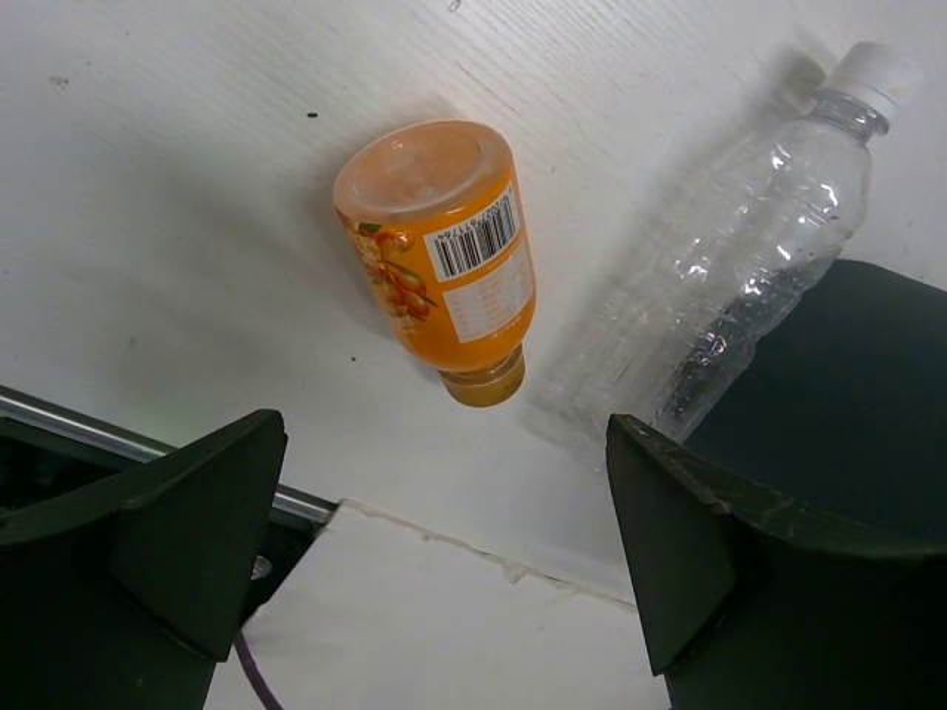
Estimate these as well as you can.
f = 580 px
Along the approach axis only, how far from the fingertips to the orange bottle located at (437, 259), in inches?
Answer: 2.4 in
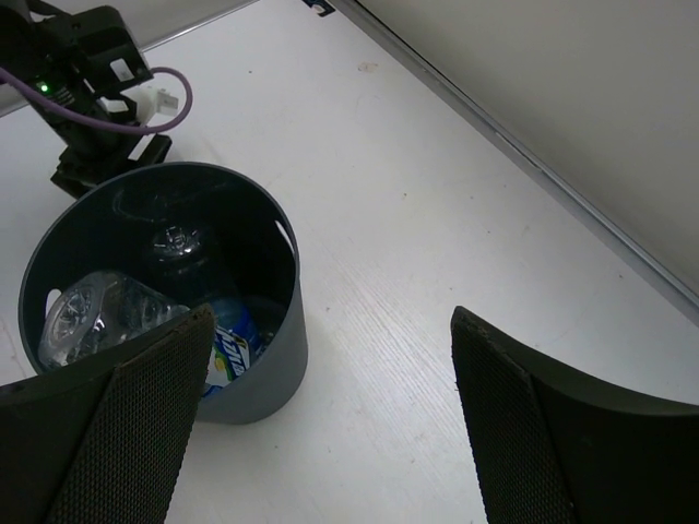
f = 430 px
Along the approach axis only, how far from the fingertips to the blue-labelled bottle located at (232, 352), in inches?
Answer: 3.5 in
